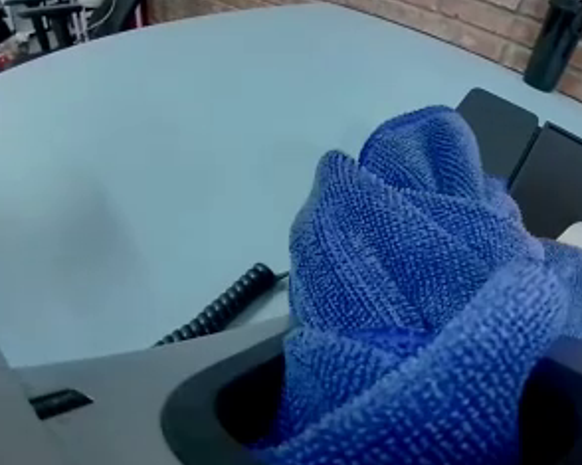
Question: Does the cloth @ (410, 293) lie beyond 10 cm of the camera?
Answer: No

Question: Depth reading at the point at (345, 0) (centimeters)? Tell me briefly.
Answer: The depth of the point at (345, 0) is 66.3 cm.

Question: What depth would a depth sensor at the camera report for the point at (214, 133) (centimeters)? Tell me briefly.
Answer: The camera is separated from the point at (214, 133) by 28.4 cm.

